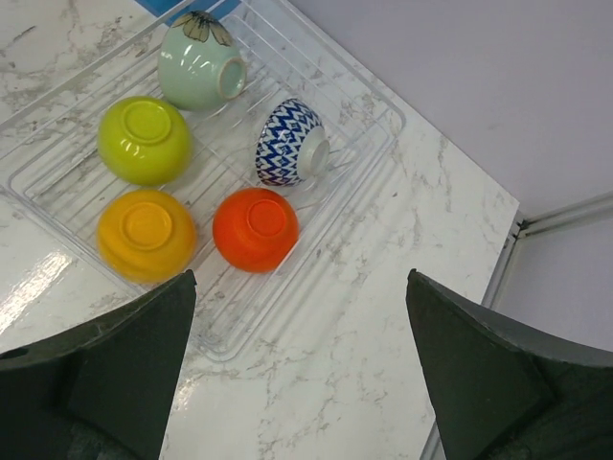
Roughly how far is the point at (438, 167) from the point at (108, 219) in the actual scene? -> 531 mm
What depth does the camera see the point at (49, 362) at? -> 68 mm
Which is closer to the camera if you compare the point at (557, 316) and the point at (442, 347)? -> the point at (442, 347)
